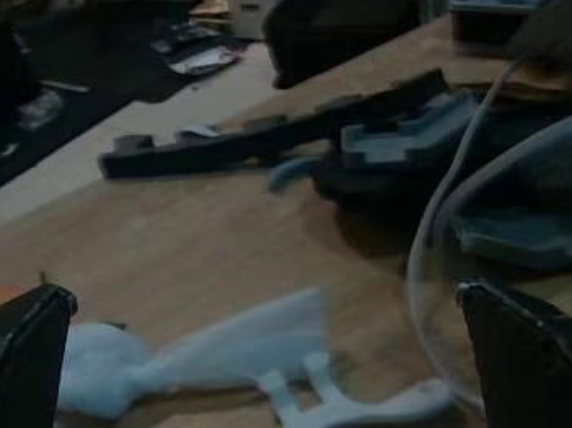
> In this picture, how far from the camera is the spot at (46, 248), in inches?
The spot at (46, 248) sits about 17.3in away.
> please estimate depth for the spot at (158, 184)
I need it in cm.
Maybe 47.5cm.
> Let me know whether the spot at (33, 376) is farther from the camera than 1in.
yes
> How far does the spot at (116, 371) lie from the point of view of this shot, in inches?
It's about 11.7in away.
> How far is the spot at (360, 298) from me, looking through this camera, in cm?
Somewhere near 33.7cm.
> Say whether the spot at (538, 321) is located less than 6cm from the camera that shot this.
no
